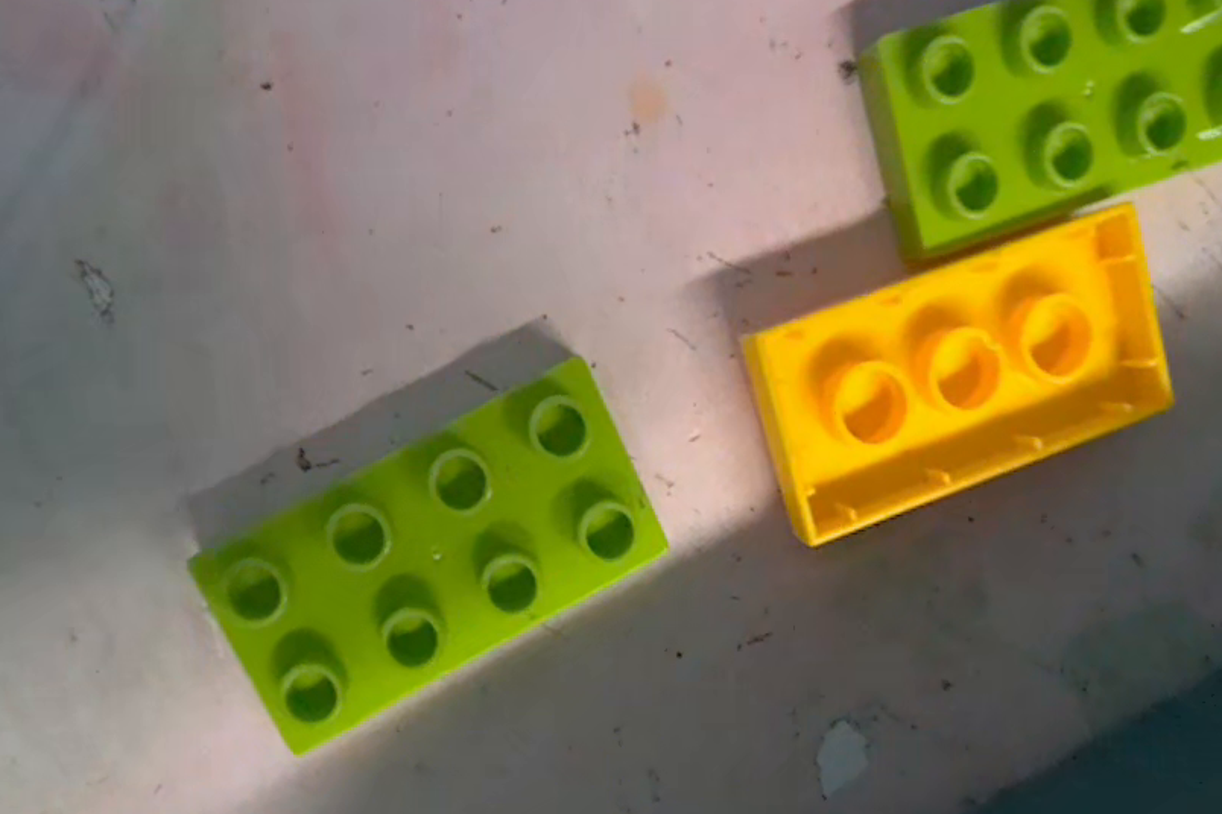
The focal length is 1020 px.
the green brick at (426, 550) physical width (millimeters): 31
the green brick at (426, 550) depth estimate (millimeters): 153
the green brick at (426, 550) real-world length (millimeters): 63
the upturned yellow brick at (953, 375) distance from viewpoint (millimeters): 166
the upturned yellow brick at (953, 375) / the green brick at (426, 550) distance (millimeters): 88
